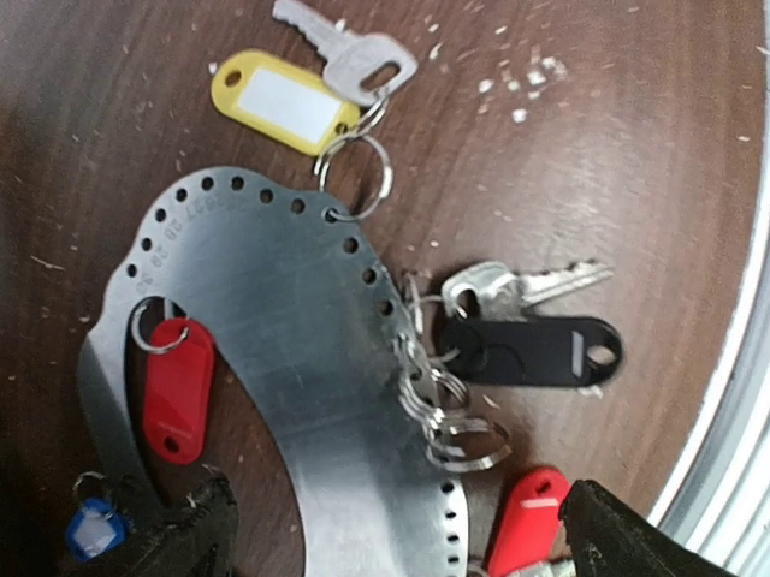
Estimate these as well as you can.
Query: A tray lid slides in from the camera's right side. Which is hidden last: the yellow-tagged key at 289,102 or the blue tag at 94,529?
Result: the blue tag
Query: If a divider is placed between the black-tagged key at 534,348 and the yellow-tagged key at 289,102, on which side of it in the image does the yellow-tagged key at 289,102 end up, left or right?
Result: left
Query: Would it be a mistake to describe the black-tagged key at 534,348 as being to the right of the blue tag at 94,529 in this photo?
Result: no
